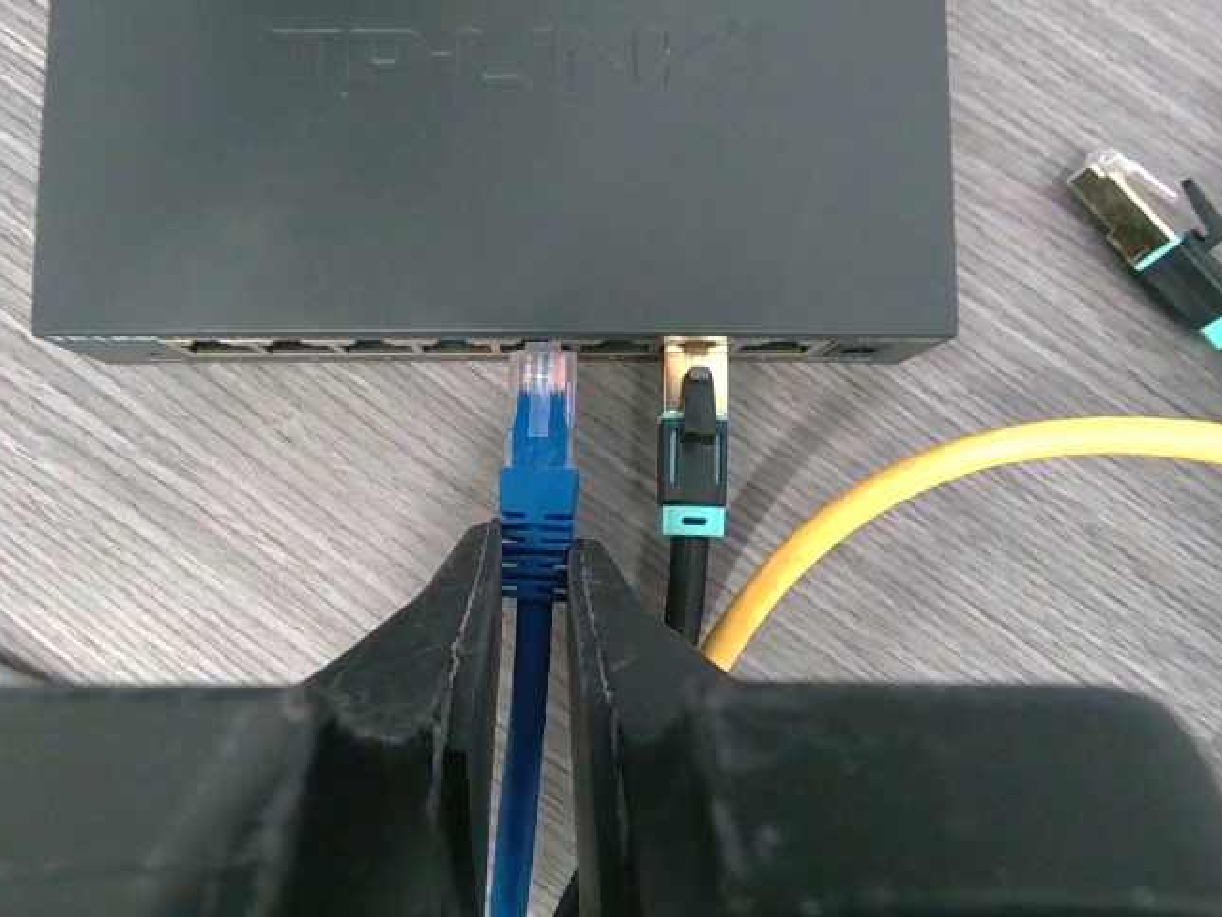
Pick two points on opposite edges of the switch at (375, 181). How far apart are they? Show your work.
True size ≈ 15.8 cm
Opposite edges: (39, 181), (949, 181)
Size in pixels = 949 - 39 = 910 px
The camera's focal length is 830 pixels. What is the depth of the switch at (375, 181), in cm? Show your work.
Distance from the camera = focal length × true size / size in pixels = 830 × 15.8 / 910 = 14.4 cm
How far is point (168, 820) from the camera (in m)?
0.03
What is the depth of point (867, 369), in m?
0.17
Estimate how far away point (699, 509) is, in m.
0.14
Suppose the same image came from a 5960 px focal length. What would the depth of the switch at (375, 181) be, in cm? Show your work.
Distance from the camera = focal length × true size / size in pixels = 5960 × 15.8 / 910 = 103.5 cm
